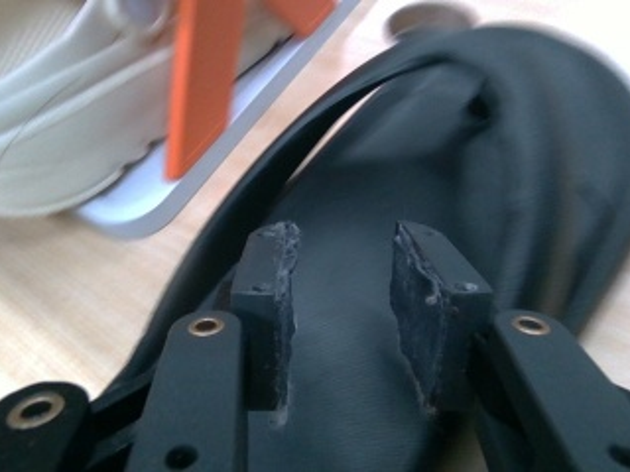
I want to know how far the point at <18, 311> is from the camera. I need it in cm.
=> about 17.0 cm
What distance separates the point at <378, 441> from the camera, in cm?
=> about 10.7 cm
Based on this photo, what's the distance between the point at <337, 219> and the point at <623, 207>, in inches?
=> about 4.0 in
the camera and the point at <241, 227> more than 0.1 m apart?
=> yep
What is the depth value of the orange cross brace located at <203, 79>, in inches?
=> about 6.7 in
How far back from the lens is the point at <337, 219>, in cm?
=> about 16.8 cm
